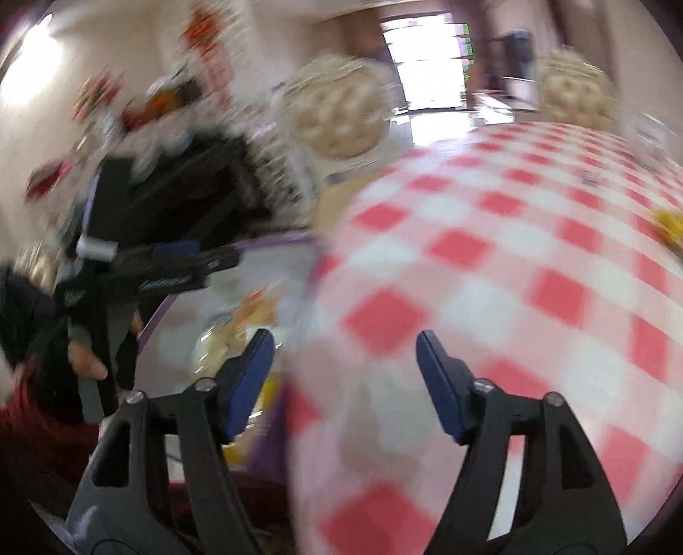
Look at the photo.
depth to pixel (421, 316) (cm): 17.9
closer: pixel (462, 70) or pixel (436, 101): pixel (462, 70)
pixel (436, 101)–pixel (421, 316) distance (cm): 516.7
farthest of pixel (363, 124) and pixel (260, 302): pixel (363, 124)
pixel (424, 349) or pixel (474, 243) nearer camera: pixel (424, 349)
